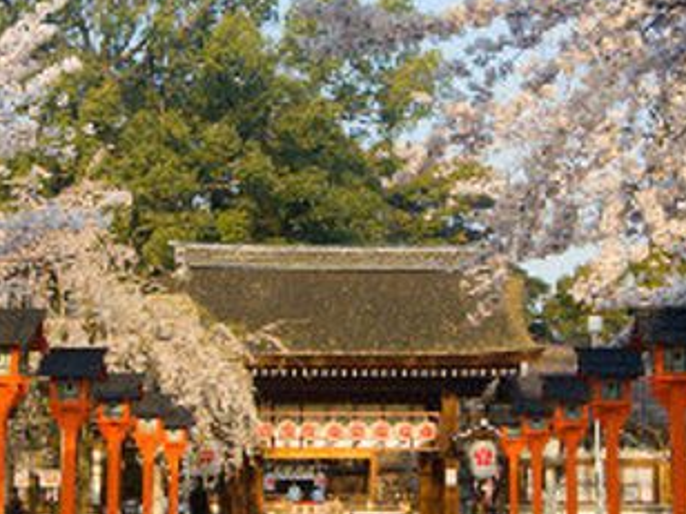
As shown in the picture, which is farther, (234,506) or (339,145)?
(339,145)

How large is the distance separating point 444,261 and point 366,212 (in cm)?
942

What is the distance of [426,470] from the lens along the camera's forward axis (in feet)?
126

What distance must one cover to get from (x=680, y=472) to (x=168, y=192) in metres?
34.1

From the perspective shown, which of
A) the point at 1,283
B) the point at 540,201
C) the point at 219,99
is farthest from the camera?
the point at 219,99

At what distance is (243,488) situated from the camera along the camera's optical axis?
38.9 meters

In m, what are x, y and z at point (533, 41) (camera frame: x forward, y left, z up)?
(11.27, -1.26, 1.43)

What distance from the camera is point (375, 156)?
53.0 m

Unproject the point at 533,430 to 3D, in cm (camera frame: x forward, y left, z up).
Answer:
(2444, -270, -246)

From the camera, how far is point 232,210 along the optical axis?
49913mm

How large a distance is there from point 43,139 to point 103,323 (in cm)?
1754

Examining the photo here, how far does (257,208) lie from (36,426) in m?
17.0

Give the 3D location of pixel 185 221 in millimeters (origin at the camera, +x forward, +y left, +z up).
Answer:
(48096, 4423, 1006)

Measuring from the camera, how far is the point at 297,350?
37428mm

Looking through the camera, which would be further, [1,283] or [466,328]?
[466,328]

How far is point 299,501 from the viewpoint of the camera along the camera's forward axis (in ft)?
171

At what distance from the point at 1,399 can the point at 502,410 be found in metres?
12.3

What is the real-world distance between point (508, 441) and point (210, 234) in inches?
921

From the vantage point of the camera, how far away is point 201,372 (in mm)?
33406

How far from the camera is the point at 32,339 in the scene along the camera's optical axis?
1513 cm

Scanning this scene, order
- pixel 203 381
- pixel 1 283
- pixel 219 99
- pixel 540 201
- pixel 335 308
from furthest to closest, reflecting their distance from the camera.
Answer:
pixel 219 99 > pixel 335 308 > pixel 203 381 > pixel 1 283 > pixel 540 201

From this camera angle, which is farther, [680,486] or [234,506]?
[234,506]

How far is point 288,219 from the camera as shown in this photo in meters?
51.8
